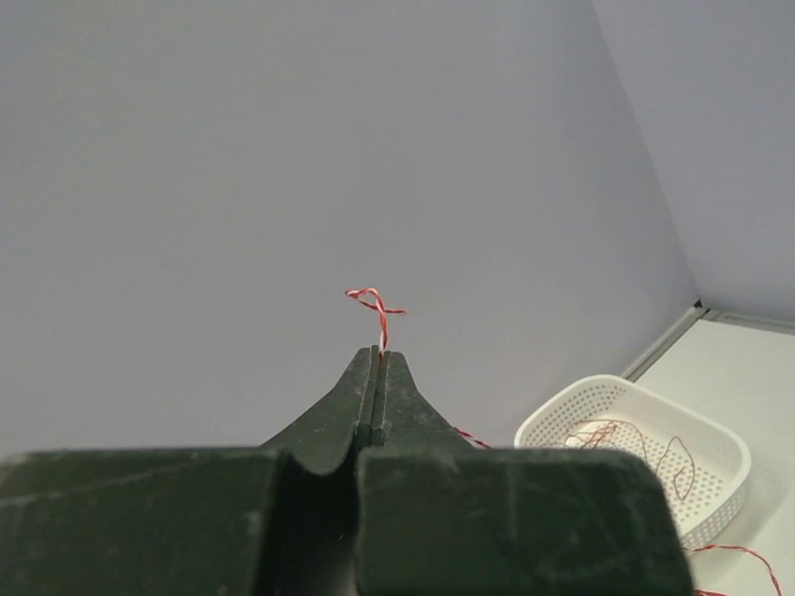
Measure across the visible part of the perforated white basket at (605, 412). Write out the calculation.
Real span ≈ 34.3 cm
Edges: (553, 397), (739, 507)
Span in pixels = √((739 - 553)² + (507 - 397)²) = 216 px
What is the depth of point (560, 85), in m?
0.842
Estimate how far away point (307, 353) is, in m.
0.727
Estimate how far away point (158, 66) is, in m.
0.581
